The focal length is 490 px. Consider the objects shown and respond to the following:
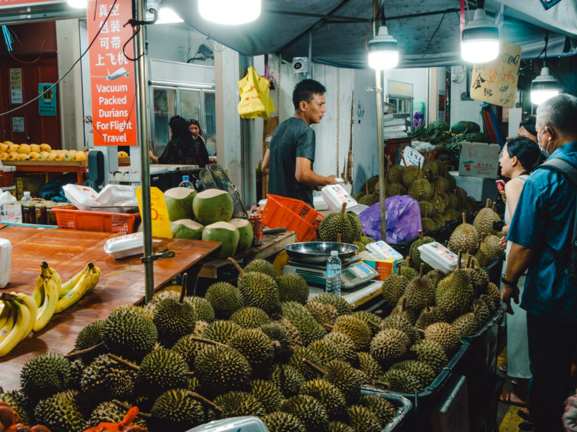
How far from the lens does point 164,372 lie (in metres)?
1.49

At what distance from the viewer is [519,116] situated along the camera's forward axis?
929cm

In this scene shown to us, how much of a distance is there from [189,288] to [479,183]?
5671 millimetres

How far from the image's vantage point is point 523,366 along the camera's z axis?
362 centimetres

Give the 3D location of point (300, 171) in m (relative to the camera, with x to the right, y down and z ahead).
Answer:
(0.10, -0.36, 4.02)

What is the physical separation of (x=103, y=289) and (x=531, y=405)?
2.33 m

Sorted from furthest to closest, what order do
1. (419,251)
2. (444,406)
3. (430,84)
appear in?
(430,84) → (419,251) → (444,406)

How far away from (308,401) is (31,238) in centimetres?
217

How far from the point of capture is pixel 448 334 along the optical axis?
2255mm

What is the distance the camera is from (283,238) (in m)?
3.33

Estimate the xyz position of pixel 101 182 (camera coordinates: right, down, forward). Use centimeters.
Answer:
(-156, -28, 414)

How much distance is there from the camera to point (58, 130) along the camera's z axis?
8.83 meters

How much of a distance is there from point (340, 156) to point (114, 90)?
3757mm

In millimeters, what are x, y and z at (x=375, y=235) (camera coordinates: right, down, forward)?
(782, 176, 4411)

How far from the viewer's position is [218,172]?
3.43 m

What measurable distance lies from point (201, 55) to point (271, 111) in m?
5.37

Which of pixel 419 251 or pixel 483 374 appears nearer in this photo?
pixel 483 374

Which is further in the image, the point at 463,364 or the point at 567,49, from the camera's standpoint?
the point at 567,49

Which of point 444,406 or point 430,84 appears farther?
point 430,84

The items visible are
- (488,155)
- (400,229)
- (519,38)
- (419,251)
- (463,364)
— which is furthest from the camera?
(488,155)

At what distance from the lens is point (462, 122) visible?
1018 cm

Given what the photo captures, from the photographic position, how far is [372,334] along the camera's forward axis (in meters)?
2.25

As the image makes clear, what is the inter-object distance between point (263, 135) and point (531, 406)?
4.89 m
